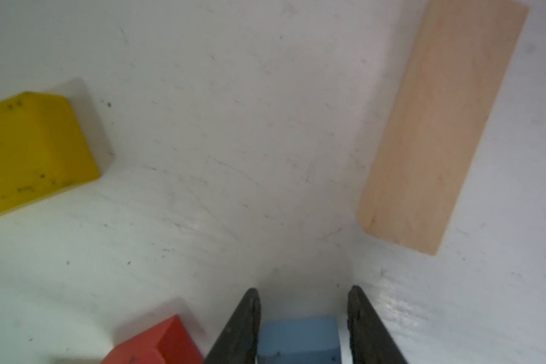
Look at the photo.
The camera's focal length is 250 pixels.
**Question:** Seen in this image, does the gripper lie left or right of the red block near column 158, row 358?
A: left
B: right
**Answer:** B

**Question:** To bring the red block near column 158, row 358 to the blue block near column 299, row 345, is the motion to the right or to the left in the image?
A: right
B: left
**Answer:** A

